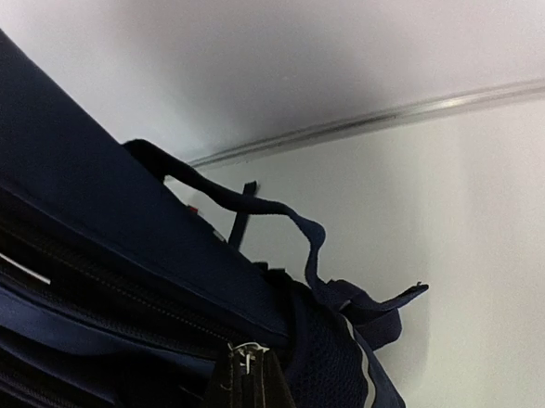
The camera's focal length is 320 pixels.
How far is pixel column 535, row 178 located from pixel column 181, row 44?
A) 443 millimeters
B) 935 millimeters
A) 443 millimeters
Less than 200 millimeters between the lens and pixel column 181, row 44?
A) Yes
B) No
B) No
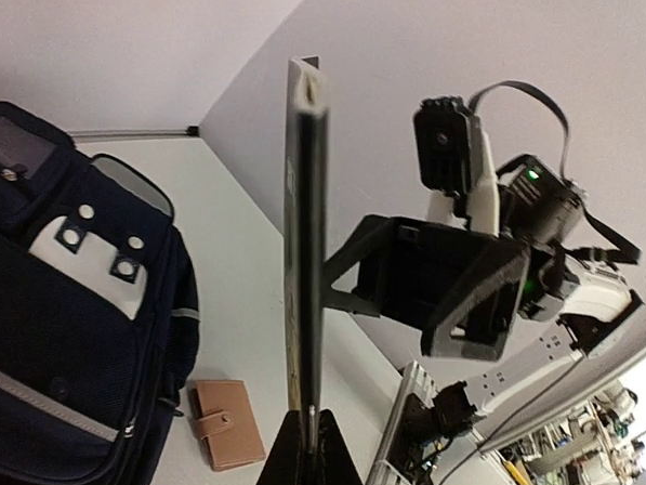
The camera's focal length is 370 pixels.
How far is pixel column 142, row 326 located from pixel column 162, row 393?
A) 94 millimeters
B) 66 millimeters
B) 66 millimeters
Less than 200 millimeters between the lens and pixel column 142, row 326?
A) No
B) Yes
A) No
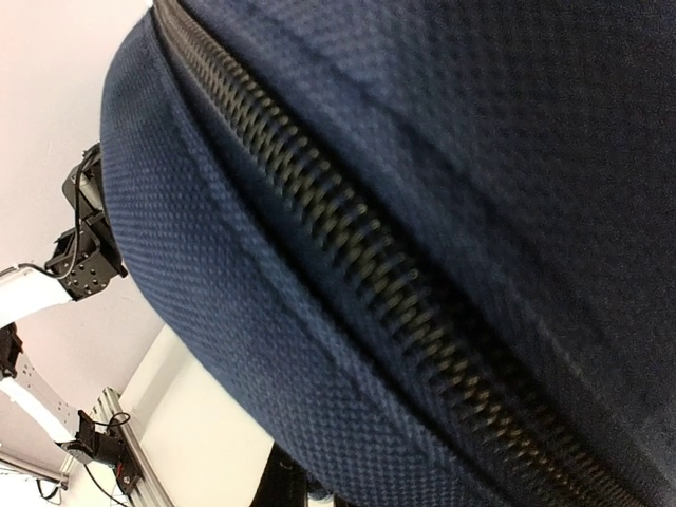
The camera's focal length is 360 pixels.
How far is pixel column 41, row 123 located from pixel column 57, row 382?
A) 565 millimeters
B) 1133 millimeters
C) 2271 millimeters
A) 565 millimeters
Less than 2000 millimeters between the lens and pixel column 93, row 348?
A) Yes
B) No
A) Yes
